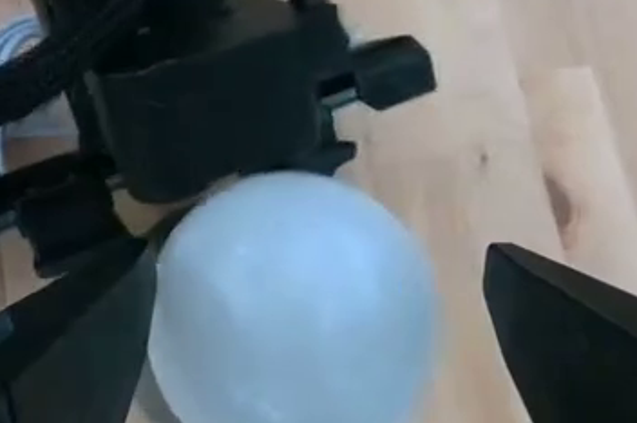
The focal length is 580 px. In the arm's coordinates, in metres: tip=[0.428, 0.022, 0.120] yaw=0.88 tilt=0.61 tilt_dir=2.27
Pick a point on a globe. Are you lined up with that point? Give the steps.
Globe: at (319, 273)
Going straight down, the gripper lands at: (314, 251)
Error right in the picture ≈ 0.001 m
Error up in the picture ≈ -0.004 m
Picture right, in the arm's axes = (cos(yaw), sin(yaw)) = (cos(0.88), sin(0.88)) = (0.637, 0.771)
Picture up, in the arm's axes = (-sin(yaw), cos(yaw)) = (-0.771, 0.637)
Move = error right * picture right + error up * picture up = 0.001 * (0.637, 0.771) + (-0.004) * (-0.771, 0.637) = (0.004, -0.002) m
Goal = tip + move = (0.428, 0.022) + (0.004, -0.002) = (0.432, 0.020) m
Distance to move = sqrt(0.004^2 + (-0.002)^2) = 0.004 m
Lined up (within 0.02 m)? 0.004 < 0.02, so yes
